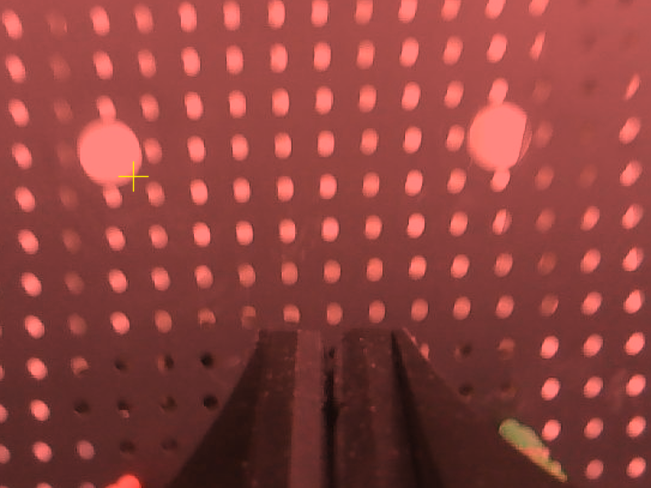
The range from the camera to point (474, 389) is 22.3 cm.
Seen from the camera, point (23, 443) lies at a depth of 22.8 cm.
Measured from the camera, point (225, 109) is 21.3 cm away.
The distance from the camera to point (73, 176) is 21.6 cm.
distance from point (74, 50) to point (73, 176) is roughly 4.5 cm
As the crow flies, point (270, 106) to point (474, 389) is 12.8 cm.
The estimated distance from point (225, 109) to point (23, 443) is 14.5 cm.
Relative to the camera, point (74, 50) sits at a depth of 21.1 cm.
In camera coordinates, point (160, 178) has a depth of 21.6 cm.
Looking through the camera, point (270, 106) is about 21.3 cm away.
